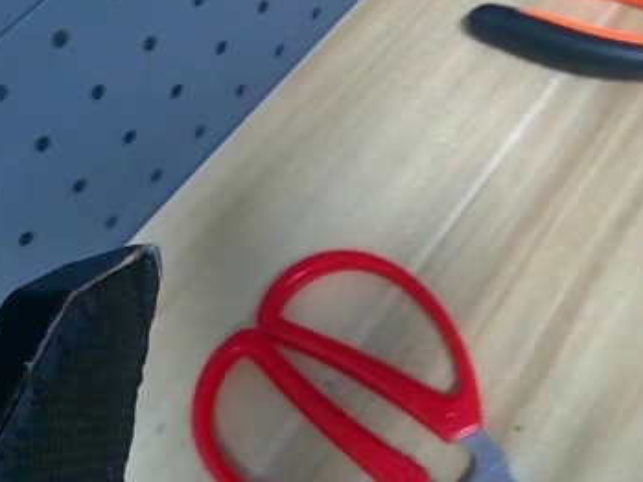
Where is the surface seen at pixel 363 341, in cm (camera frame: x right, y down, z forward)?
(1.4, 3.4, 25.1)

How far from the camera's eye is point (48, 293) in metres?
0.079

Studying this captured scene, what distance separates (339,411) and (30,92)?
136 millimetres

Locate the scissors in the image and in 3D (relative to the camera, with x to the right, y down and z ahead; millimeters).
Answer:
(343, 405), at (7, 53, 239)

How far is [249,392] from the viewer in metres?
0.249

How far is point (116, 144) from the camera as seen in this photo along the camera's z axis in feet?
0.849

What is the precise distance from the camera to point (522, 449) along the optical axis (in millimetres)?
224

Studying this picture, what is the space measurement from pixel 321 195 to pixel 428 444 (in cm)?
10.2

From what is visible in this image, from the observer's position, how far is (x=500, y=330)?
242 millimetres

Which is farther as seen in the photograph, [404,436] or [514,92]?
[514,92]

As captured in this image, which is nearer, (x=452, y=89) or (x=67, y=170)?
(x=67, y=170)

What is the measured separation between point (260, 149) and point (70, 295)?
0.226 metres

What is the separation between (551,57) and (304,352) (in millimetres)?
146

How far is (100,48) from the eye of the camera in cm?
22.9

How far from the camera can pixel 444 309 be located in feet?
0.818

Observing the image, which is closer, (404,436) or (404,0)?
(404,436)

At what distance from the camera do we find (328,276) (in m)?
0.265

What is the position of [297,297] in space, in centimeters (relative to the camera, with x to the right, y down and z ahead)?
(-0.8, 2.0, 26.3)
